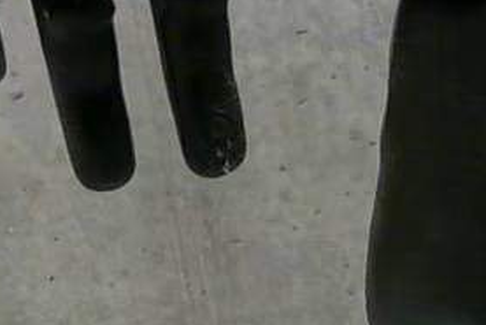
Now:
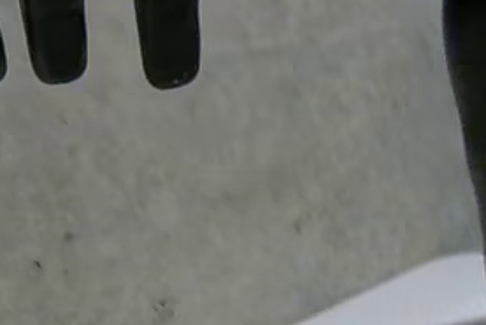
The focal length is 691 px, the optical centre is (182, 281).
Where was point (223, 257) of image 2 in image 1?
out of view
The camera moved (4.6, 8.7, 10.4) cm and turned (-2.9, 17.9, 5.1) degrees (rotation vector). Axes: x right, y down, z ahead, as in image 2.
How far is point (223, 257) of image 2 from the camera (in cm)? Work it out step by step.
Match in image 1: out of view, so can't triangulate
Estimated depth ≈ 72.9 cm
